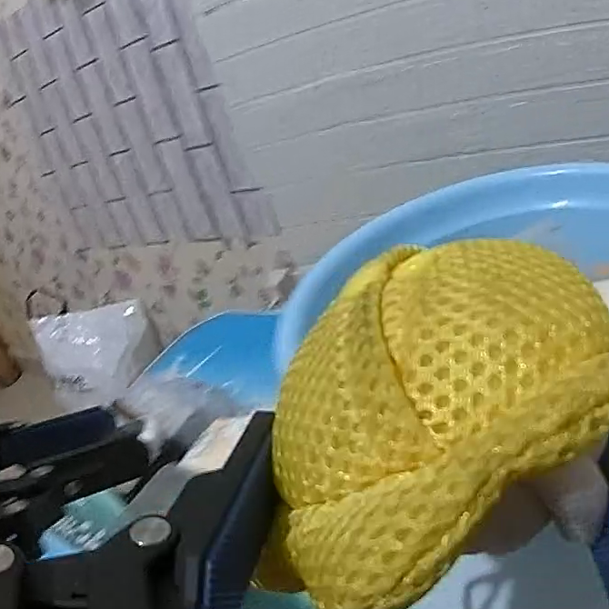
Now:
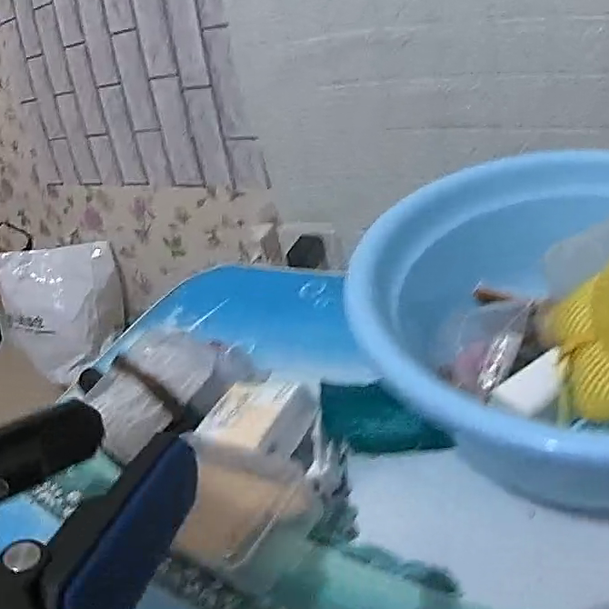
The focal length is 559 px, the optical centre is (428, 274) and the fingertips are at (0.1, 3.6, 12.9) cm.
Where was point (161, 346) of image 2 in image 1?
[152, 390]
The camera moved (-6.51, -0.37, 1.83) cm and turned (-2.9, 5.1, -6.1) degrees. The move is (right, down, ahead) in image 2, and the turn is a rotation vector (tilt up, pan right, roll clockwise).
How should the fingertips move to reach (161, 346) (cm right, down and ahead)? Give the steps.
Same point in image 1: (152, 390)
Lens distortion: too large to triangulate
Estimated depth ≈ 30.2 cm
Right of the camera ≈ -15.8 cm
Down from the camera ≈ 4.3 cm
From the fingertips = (right, down, depth) - fingertips = (-15.8, 4.3, 30.2) - (0.1, 3.6, 12.9) = (-15.9, 0.7, 17.3) cm
Between the fingers? no
